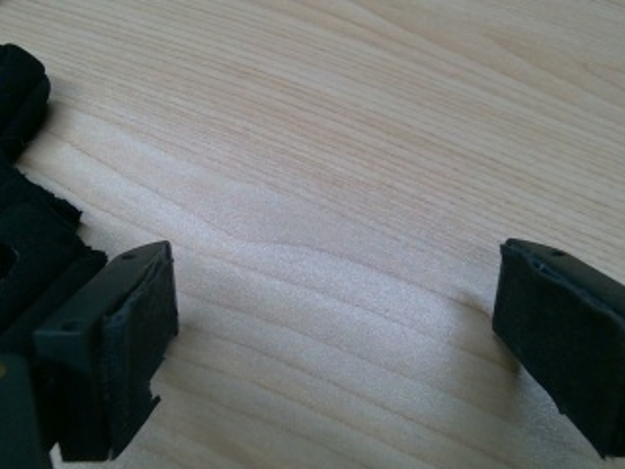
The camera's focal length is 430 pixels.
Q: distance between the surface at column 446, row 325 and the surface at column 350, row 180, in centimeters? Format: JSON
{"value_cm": 4.8}
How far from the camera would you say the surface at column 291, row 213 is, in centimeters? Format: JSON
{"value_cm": 11.9}
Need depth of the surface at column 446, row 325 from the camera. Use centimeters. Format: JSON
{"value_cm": 10.6}
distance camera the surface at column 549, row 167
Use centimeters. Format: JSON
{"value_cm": 13.1}
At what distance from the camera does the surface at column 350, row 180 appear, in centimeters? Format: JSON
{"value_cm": 12.6}
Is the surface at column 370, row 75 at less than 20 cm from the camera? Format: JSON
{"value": true}
